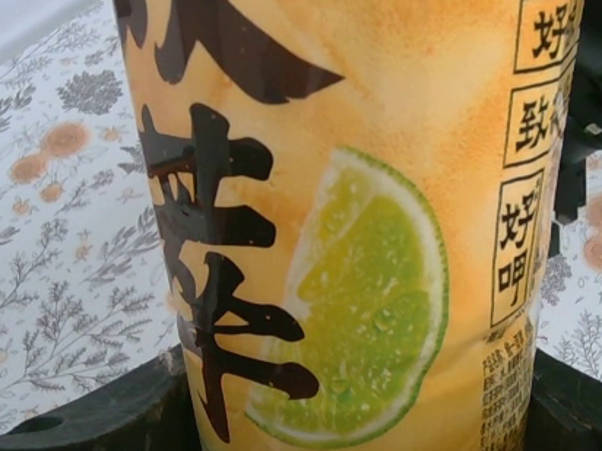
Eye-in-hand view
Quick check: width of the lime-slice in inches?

Just about 0.8 inches.

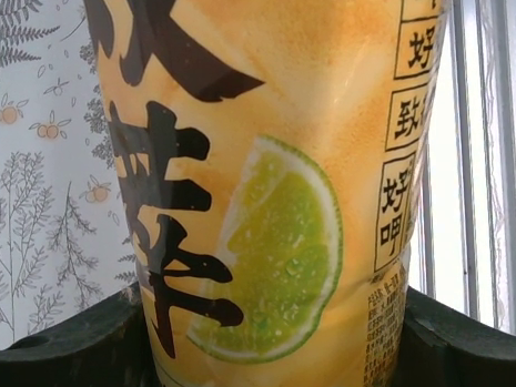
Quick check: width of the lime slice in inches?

Just about 0.7 inches.

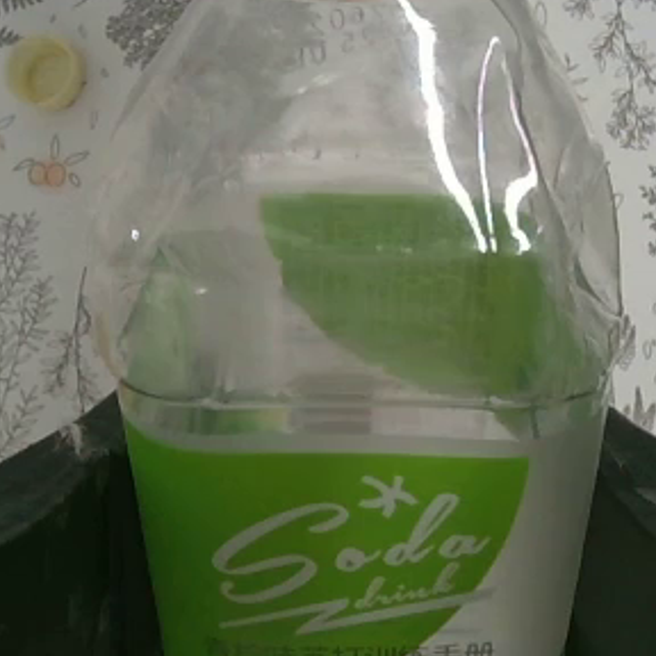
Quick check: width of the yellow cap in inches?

Just about 1.3 inches.

